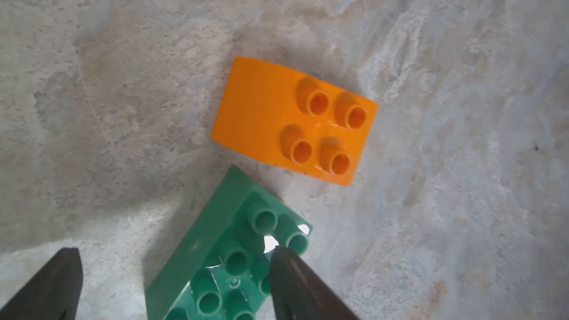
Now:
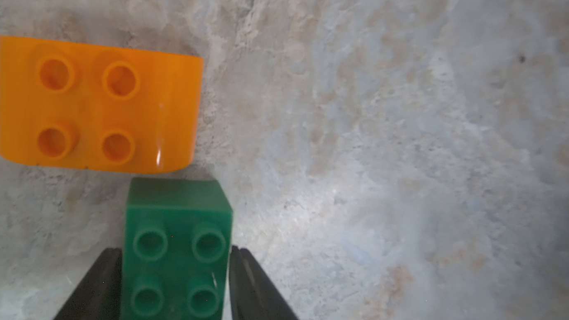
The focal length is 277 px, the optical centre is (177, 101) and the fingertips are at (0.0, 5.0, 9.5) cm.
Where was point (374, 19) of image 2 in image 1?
[465, 102]
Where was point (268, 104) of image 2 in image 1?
[391, 147]
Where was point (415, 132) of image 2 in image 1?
[470, 185]
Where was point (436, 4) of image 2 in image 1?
[499, 101]
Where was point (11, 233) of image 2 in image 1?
[190, 215]
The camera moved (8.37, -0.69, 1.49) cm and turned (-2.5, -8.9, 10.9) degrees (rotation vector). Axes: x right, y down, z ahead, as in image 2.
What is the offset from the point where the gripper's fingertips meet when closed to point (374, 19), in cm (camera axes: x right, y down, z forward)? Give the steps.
Match in image 1: (465, 102)
Lens distortion: small
Corrected for the turn = (465, 102) rotated by (2.5, 8.9, -10.9) degrees = (567, 18)
Disparity in x = 567 - 374 = 193 px
Pixels from centre = 567 - 177 = 390 px
Depth = (focal length * move right - pixels from centre * move ahead) / disparity = (277 * 8.37 - 390 * 1.49) / 193 = (2318.49 - 581.1) / 193 = 1737.39 / 193 = 9.0 cm
Right of the camera: about 6.4 cm
Down from the camera: about -2.5 cm
Offset = (right, down, depth) - fingertips = (6.4, -2.5, 9.0) - (0.0, 5.0, 9.5) = (6.4, -7.5, -0.5) cm
Is that point where the fingertips would close? no
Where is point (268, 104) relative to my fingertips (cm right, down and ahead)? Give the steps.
Match in image 1: (391, 147)
Lens distortion: small
Corrected for the turn = (391, 147) rotated by (2.5, 8.9, -10.9) degrees = (473, 89)
Disparity in x = 473 - 268 = 205 px
Pixels from centre = 473 - 177 = 296 px
Depth = (focal length * move right - pixels from centre * move ahead) / disparity = (277 * 8.37 - 296 * 1.49) / 205 = (2318.49 - 441.04) / 205 = 1877.45 / 205 = 9.2 cm
Right of the camera = (x - centre x) * depth / focal length = (268 - 177) * 9.2 / 277 = 3.0 cm
Down from the camera = (y - centre y) * depth / focal length = (104 - 101) * 9.2 / 277 = 0.1 cm
Offset = (right, down, depth) - fingertips = (3.0, 0.1, 9.2) - (0.0, 5.0, 9.5) = (3.0, -4.9, -0.3) cm
Is that point where the fingertips would close? no
